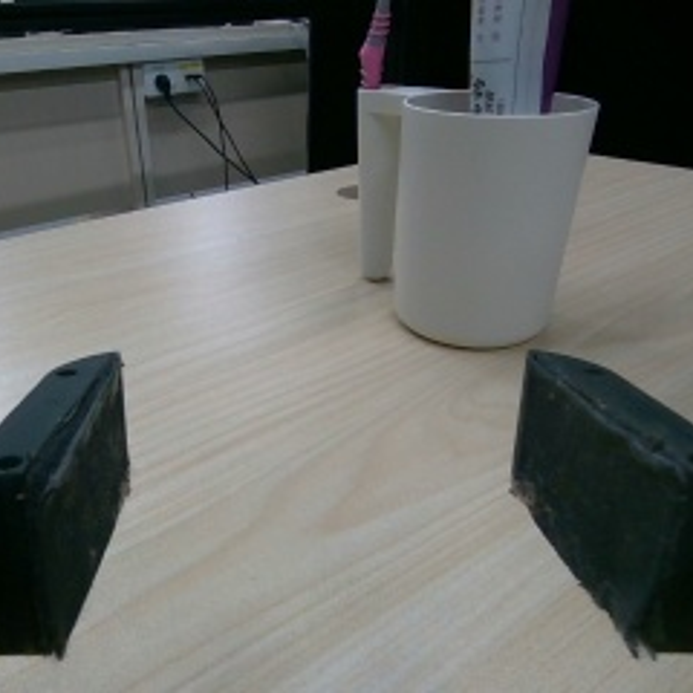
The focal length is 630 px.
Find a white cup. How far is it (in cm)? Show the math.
Pixel: (489, 203)
Opposite edges: (481, 349), (499, 116)
Size in pixels = √((499 − 481)² + (349 − 116)²) = 234 px
True size ≈ 9.6 cm
Depth = focal length × true size ÷ size in pixels = 630 × 9.6 ÷ 234 = 25.8 cm
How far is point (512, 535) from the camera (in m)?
0.179
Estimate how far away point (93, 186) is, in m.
1.696
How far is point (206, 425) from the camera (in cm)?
23.2
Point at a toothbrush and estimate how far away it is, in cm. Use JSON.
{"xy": [379, 44], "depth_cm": 29.3}
